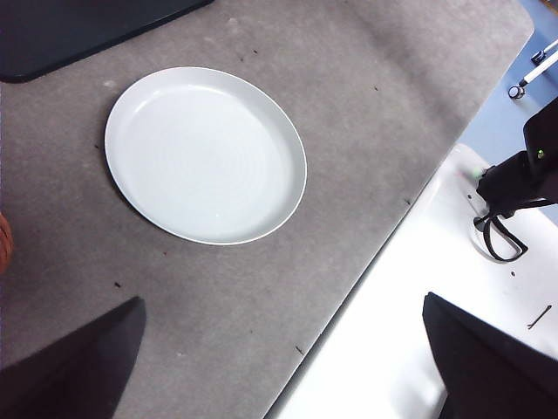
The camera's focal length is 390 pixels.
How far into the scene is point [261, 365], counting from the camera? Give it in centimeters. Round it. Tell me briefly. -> Measured from the camera, point [261, 365] is 33 centimeters away.
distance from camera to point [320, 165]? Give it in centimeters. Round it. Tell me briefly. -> Point [320, 165] lies at roughly 44 centimeters from the camera.
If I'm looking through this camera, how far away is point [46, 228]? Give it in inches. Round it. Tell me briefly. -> The camera sees point [46, 228] at a depth of 12 inches.
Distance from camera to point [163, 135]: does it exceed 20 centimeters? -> yep
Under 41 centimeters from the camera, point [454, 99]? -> nope
